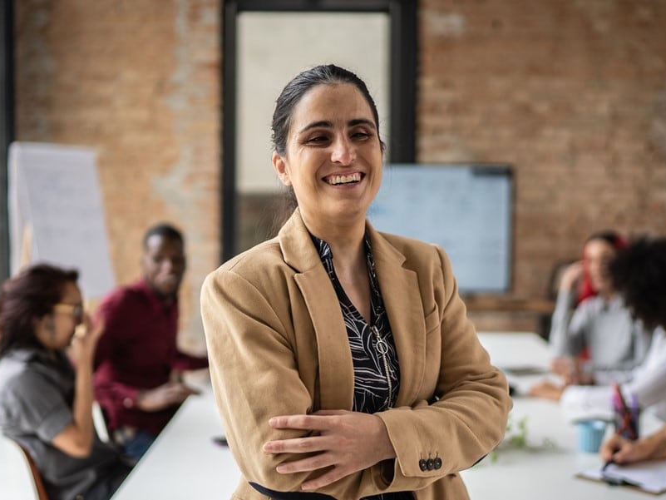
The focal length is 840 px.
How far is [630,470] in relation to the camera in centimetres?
221

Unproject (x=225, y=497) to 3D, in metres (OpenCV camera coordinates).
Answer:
(-0.26, 0.61, 2.08)

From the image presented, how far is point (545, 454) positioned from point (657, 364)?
83 cm

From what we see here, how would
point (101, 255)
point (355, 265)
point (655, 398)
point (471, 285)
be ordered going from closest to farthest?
point (355, 265) < point (655, 398) < point (101, 255) < point (471, 285)

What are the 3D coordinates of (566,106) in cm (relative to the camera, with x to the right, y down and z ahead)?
(172, -106, 612)

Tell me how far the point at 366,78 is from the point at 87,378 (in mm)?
1620

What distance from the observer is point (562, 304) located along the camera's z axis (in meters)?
4.63

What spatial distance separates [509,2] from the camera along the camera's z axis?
6080mm

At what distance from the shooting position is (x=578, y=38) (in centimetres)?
609

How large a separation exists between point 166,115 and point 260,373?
16.8 feet

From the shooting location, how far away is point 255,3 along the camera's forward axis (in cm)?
617

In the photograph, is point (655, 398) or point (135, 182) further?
point (135, 182)

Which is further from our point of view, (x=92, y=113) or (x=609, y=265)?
(x=92, y=113)

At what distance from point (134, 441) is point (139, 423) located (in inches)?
2.8

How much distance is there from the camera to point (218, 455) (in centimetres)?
244

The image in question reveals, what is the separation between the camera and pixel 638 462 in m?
2.26

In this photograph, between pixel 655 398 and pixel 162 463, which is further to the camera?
pixel 655 398

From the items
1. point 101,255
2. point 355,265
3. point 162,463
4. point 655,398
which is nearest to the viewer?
point 355,265

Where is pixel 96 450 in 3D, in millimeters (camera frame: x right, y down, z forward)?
(-758, 644, 2724)

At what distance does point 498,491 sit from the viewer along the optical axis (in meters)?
2.08

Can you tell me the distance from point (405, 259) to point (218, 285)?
0.34 m

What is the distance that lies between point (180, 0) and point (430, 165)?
2.18m

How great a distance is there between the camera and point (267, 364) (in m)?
1.28
